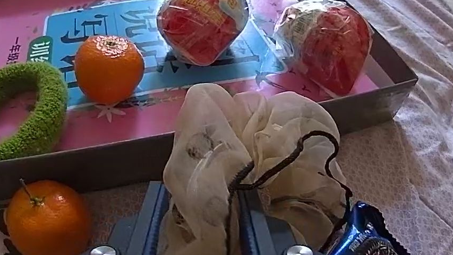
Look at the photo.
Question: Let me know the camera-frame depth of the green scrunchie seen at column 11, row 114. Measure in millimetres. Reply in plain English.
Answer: The green scrunchie seen at column 11, row 114 appears at a camera distance of 172 millimetres.

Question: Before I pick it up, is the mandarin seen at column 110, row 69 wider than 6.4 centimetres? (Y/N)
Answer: N

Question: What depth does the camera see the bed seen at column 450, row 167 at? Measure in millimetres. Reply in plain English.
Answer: The bed seen at column 450, row 167 lies at roughly 179 millimetres from the camera.

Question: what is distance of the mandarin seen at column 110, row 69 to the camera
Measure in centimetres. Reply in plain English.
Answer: From the lens, the mandarin seen at column 110, row 69 is about 17.1 centimetres away.

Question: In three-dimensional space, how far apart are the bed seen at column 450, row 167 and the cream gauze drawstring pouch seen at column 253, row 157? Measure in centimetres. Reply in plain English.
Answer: The direct distance between the bed seen at column 450, row 167 and the cream gauze drawstring pouch seen at column 253, row 157 works out to 16.8 centimetres.

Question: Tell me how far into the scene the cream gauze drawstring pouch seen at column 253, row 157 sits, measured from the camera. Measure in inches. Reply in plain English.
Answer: The camera sees the cream gauze drawstring pouch seen at column 253, row 157 at a depth of 4.5 inches.

